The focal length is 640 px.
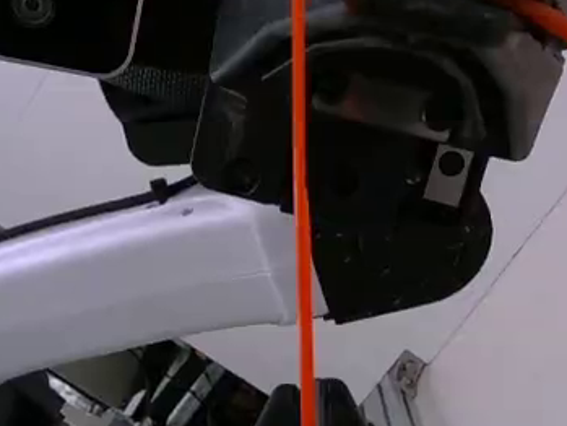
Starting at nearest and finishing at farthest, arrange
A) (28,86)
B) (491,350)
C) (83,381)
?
1. (491,350)
2. (28,86)
3. (83,381)

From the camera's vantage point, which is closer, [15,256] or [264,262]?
[264,262]

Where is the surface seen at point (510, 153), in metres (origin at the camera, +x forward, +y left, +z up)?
(0.116, -0.042, 0.011)

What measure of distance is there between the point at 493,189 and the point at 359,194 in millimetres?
668

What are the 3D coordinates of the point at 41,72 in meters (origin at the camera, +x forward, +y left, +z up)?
(0.761, 0.287, 0.167)

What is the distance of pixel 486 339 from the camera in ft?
2.438

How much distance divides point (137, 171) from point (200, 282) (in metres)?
0.560

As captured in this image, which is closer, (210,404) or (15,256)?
(15,256)

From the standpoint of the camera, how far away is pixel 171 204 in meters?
0.259

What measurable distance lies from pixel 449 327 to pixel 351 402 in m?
0.772

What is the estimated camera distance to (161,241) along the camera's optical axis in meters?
0.246

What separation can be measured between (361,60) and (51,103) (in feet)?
2.384

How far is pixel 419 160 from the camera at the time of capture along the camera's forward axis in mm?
150

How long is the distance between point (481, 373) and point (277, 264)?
544 mm

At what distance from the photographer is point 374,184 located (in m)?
0.151

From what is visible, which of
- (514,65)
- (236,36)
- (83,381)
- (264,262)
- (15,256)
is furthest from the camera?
(83,381)

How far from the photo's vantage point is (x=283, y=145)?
0.136 m

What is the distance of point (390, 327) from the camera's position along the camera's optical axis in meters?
0.824

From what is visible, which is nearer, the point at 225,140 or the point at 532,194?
the point at 225,140

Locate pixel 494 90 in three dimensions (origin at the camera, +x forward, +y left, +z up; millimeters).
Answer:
(84, -28, 16)

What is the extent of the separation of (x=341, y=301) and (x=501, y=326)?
0.558 m

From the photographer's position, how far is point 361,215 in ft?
0.505

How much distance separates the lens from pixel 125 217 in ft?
0.871
